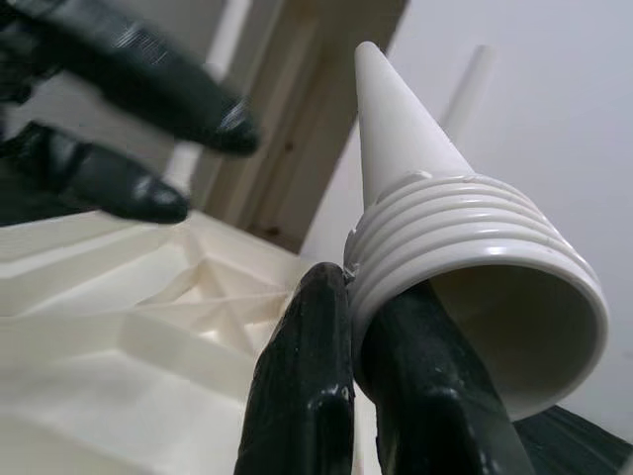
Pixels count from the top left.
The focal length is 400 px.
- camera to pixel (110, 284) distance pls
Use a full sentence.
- Seen from the camera, pixel (110, 284) lies at a depth of 33.8 cm.
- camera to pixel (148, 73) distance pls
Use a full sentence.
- Seen from the camera, pixel (148, 73) lies at a depth of 9.9 cm.
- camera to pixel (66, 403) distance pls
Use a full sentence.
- Seen from the camera, pixel (66, 403) lies at a depth of 20.6 cm.
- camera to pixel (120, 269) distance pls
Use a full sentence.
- Seen from the camera, pixel (120, 269) lies at a depth of 36.5 cm.
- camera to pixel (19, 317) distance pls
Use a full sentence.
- Seen from the camera, pixel (19, 317) lies at a depth of 25.0 cm.
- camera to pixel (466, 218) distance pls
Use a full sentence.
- Seen from the camera, pixel (466, 218) lies at a depth of 6.6 cm.
